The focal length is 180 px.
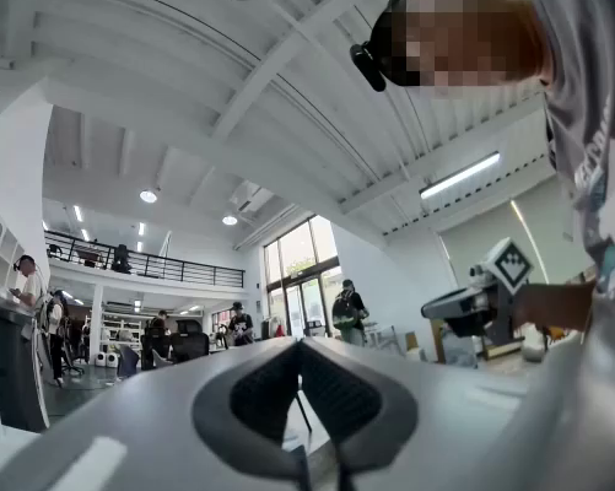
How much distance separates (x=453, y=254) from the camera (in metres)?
3.240

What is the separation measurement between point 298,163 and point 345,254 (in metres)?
3.290

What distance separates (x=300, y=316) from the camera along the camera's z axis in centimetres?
571.6

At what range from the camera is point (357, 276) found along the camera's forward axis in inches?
174.98

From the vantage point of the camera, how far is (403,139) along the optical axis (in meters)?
1.751

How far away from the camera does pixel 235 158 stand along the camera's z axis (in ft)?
4.684

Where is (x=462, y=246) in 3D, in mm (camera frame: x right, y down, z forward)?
(3132, 11, 3156)

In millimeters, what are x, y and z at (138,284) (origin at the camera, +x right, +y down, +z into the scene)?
(-5130, 1191, 4282)

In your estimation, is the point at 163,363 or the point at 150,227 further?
the point at 150,227

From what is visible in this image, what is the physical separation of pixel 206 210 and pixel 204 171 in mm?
2039

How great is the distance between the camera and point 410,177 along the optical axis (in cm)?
202.3

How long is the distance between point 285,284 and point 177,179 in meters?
5.308

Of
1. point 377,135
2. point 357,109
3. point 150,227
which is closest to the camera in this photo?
point 357,109

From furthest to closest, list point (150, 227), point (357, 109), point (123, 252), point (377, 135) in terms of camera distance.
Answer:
point (150, 227) > point (123, 252) > point (377, 135) > point (357, 109)

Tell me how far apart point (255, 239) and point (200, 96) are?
652.4 cm

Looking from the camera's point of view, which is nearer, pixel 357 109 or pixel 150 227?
pixel 357 109

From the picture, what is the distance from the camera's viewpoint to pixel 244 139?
4.793ft

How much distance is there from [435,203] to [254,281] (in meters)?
6.487

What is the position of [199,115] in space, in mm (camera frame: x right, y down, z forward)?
(-857, -1055, 1164)

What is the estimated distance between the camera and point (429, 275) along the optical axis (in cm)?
342.0

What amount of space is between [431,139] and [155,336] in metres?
4.754

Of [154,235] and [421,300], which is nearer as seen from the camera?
[421,300]

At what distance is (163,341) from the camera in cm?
229.6
